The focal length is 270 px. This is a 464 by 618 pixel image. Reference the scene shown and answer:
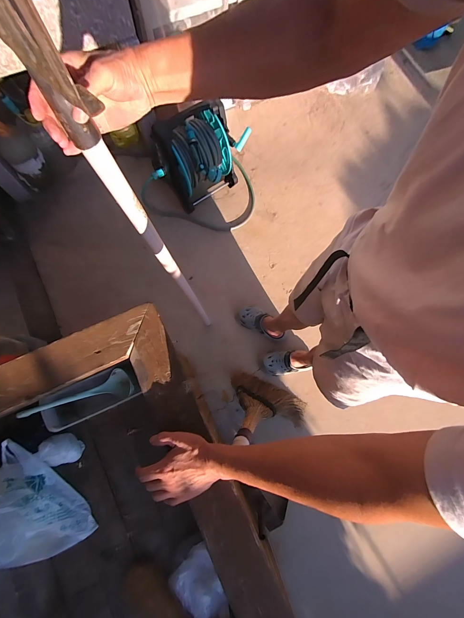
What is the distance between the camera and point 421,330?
24.7 cm

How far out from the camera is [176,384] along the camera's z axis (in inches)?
18.18

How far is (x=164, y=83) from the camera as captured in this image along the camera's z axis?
0.356 m

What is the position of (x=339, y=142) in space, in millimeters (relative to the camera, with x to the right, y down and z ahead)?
(560, -852, 1501)

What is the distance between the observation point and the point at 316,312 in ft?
2.781

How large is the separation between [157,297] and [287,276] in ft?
2.169

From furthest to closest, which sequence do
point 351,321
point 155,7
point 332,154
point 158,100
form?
point 332,154, point 155,7, point 351,321, point 158,100

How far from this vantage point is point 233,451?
37.0 centimetres

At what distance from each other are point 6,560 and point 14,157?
1.508m

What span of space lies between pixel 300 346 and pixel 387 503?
1.050 meters

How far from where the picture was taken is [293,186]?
145.3 centimetres

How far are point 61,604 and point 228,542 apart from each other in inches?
18.44

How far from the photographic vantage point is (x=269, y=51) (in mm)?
330

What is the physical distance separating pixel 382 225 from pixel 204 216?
1135 millimetres

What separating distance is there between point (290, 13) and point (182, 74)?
5.07 inches

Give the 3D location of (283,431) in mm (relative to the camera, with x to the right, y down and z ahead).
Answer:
(217, 526, 1085)

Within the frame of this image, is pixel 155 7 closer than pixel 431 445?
No

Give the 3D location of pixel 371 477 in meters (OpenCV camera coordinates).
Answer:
(0.129, 0.157, 0.236)

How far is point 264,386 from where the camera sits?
112.0cm

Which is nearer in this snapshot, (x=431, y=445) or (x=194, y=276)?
(x=431, y=445)

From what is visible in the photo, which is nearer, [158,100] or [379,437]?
[379,437]

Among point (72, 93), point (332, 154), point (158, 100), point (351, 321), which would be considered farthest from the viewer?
point (332, 154)

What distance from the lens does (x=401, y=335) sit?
28.0 cm
